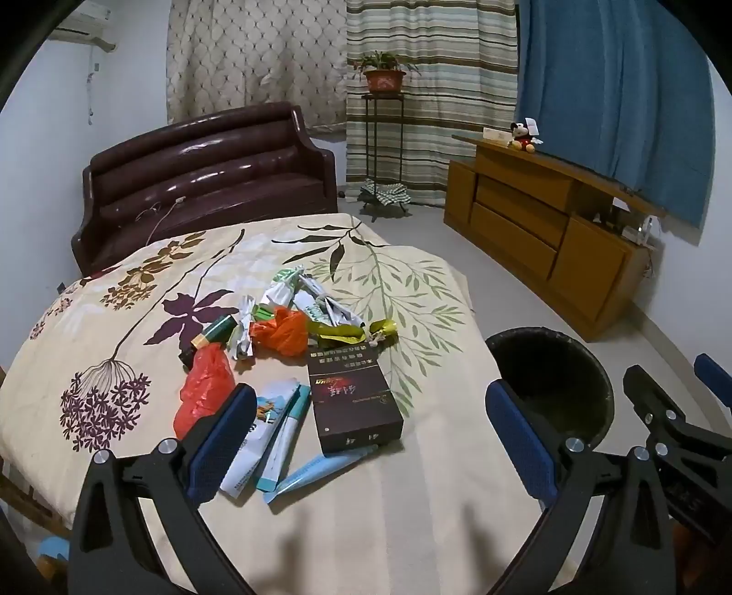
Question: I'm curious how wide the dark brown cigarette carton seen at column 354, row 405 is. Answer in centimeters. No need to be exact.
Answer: I'd put it at 5 centimeters.

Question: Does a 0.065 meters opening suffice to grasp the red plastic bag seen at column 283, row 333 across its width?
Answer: yes

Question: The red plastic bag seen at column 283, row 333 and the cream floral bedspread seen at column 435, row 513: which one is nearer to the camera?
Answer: That's the cream floral bedspread.

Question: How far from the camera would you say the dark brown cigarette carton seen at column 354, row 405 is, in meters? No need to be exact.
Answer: The dark brown cigarette carton seen at column 354, row 405 sits about 0.18 meters away.

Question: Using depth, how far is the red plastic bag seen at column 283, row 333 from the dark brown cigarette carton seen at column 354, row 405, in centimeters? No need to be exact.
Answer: I'd say 9 centimeters.

